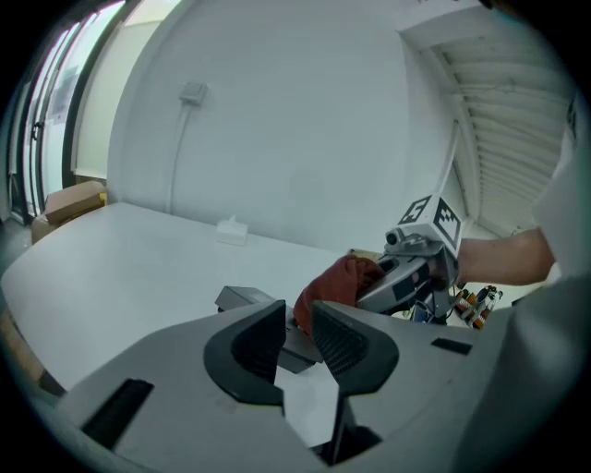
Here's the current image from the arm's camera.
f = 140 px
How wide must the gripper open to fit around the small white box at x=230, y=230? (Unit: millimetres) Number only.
102
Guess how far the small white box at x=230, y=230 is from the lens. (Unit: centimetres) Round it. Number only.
42
